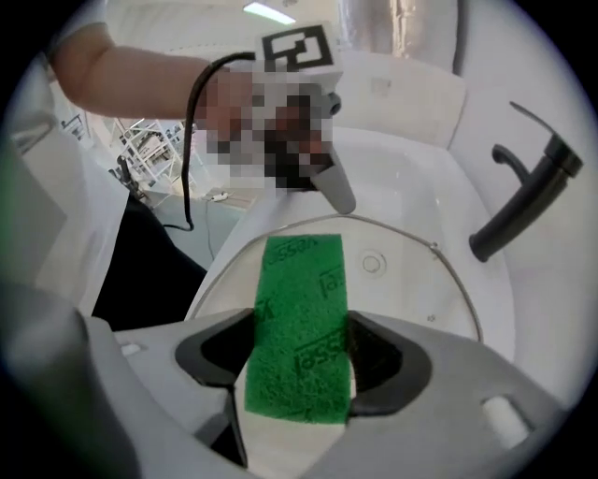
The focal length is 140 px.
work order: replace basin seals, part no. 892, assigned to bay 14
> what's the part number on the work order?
the part number is 892.
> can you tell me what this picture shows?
a gripper holds a green scouring pad over a white basin with a black faucet, while a person's arm reaches in with another tool that has a marker on it.
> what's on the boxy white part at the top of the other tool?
it has a black and white square marker pattern on it.
> When you look at this picture and think about how far things are from the camera, which would you say is nearer, pixel (208, 192) or the green scouring sponge at pixel (302, 282)?
green scouring sponge at pixel (302, 282)
> Need to know if pixel (338, 337) is further from the camera than pixel (246, 244). (yes/no)
no
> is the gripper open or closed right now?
it's partly open, with its jaws closed around a green scouring pad.
